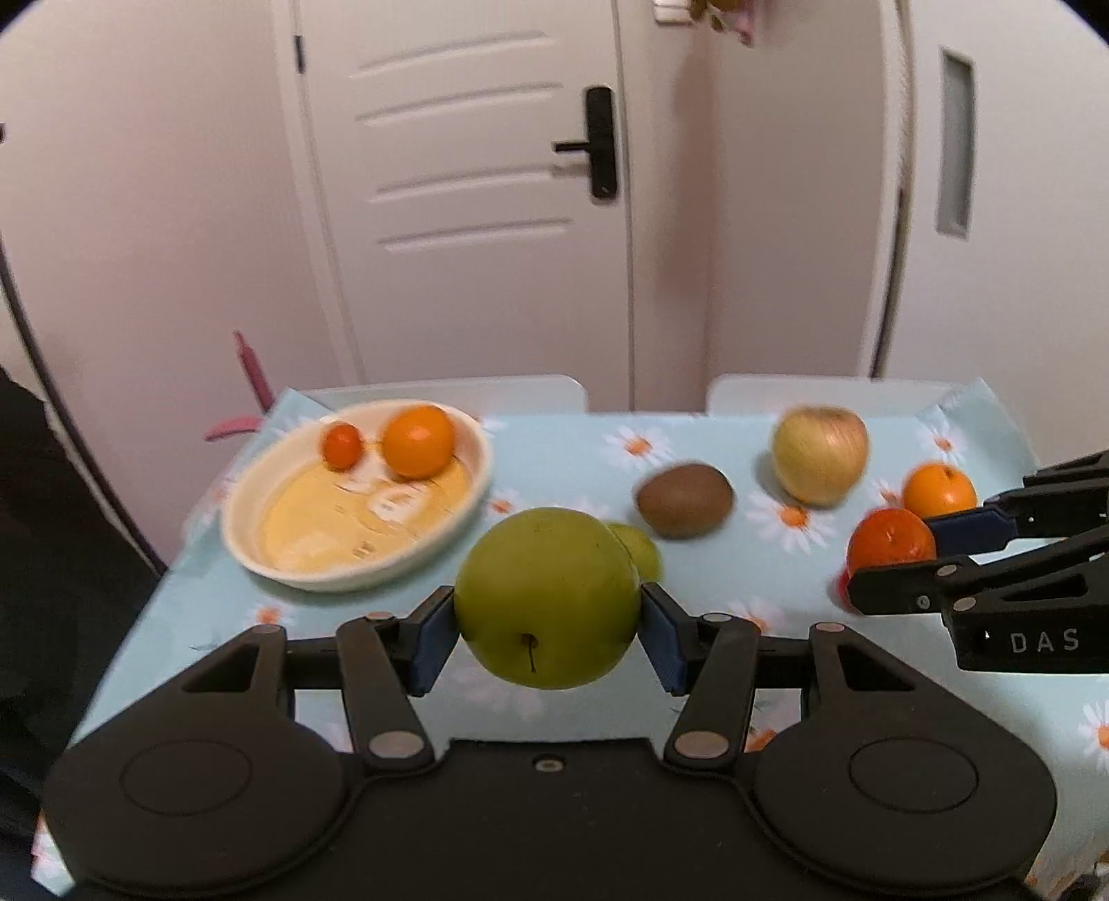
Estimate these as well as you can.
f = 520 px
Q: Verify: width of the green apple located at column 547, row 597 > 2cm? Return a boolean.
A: true
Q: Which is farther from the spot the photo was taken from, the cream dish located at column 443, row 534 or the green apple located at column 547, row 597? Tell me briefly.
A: The cream dish, by depth.
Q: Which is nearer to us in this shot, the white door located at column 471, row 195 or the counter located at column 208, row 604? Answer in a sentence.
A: The counter sits closer.
